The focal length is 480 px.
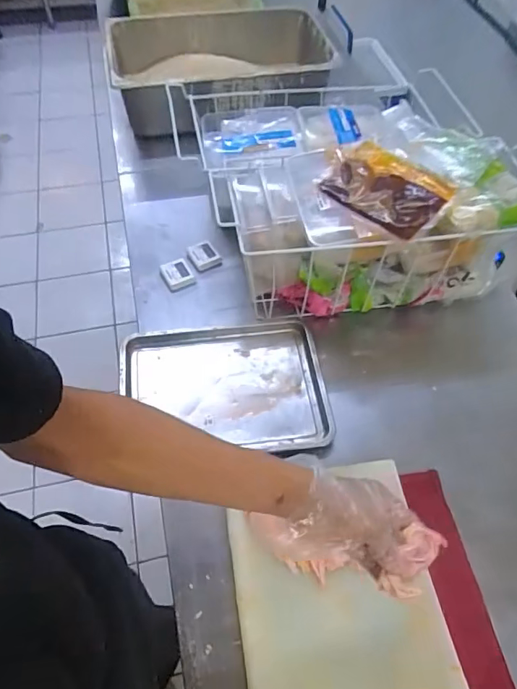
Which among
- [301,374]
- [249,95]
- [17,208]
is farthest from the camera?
[17,208]

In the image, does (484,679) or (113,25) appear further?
(113,25)

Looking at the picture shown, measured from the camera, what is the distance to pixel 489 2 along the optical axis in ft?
4.964

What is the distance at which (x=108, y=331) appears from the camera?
5.861 feet

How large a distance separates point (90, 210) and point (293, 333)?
1722mm

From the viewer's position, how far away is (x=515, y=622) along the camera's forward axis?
23.49 inches

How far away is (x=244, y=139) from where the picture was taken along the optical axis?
964 mm

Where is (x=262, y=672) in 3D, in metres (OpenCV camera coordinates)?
(0.005, 0.386, 0.548)

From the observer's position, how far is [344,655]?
0.558m

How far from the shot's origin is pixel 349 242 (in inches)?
28.13

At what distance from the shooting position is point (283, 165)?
0.828 m

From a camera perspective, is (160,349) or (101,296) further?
(101,296)

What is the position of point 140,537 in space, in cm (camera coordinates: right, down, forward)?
(-32.9, 54.0, 132.1)

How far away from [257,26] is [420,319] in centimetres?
87.1

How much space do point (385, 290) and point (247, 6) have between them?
93.0cm

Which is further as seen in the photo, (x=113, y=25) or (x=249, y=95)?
(x=113, y=25)

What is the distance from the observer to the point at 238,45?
48.56 inches

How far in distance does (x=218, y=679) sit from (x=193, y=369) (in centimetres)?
44.0

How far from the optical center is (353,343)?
0.826m

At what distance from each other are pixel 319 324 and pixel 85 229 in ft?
5.336

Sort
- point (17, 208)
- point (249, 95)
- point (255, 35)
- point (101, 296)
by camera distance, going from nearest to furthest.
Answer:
point (249, 95) < point (255, 35) < point (101, 296) < point (17, 208)

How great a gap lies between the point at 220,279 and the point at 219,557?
499mm

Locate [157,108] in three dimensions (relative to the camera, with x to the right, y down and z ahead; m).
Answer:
(-0.226, -0.525, 1.094)
